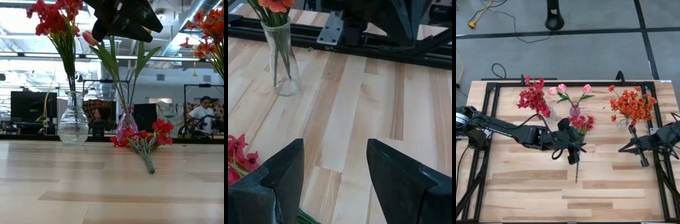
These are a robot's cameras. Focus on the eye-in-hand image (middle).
Operator: Is the blossoms at column 228, row 163 higher or lower than the gripper's aim point in the wrist camera, and by what distance, in m?
Robot: Seen from the wrist camera, the blossoms at column 228, row 163 sits off the gripper axis vertically, at 0.109 meters down.
Operator: Say the depth of the blossoms at column 228, row 163. (in m)
Robot: From the lens, the blossoms at column 228, row 163 is about 0.287 meters away.
Operator: L/R offset to the blossoms at column 228, row 163 from the tips, in m?
Robot: The side offset from the fingertips to the blossoms at column 228, row 163 works out to 0.138 meters left.
